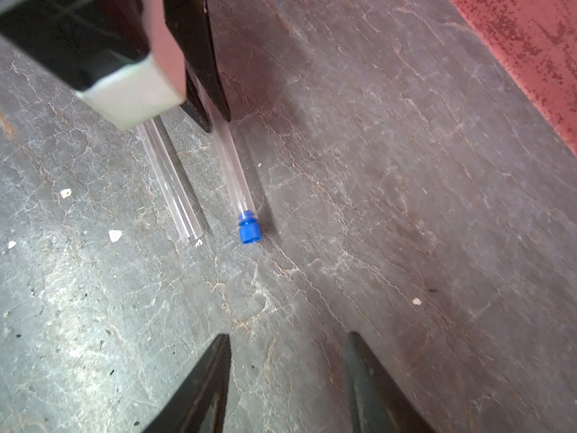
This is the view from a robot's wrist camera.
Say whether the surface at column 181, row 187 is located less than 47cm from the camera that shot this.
yes

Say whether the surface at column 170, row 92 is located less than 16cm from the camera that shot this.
yes

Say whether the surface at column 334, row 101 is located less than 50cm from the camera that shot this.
yes

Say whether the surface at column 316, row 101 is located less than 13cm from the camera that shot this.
no

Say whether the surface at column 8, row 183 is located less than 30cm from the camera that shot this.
yes

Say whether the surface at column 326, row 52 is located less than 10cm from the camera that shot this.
no

